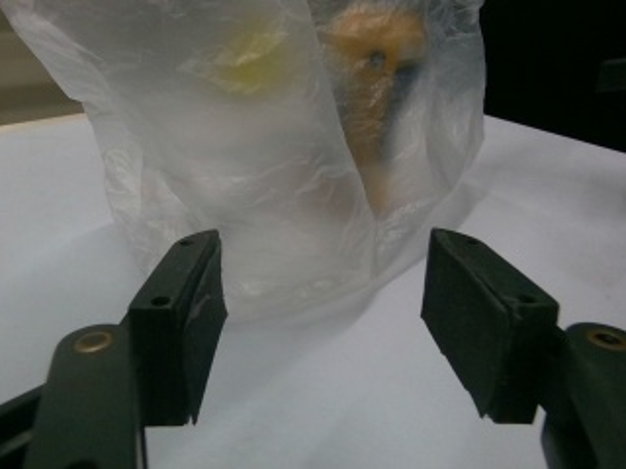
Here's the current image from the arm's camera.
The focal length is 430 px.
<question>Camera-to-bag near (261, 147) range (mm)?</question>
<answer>184 millimeters.</answer>
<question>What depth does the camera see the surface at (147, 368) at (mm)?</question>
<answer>70 millimeters.</answer>
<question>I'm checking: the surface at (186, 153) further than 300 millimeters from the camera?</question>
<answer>No.</answer>
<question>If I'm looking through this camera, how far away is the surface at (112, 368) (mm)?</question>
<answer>60 millimeters.</answer>
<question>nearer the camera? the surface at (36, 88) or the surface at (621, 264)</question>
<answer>The surface at (621, 264).</answer>
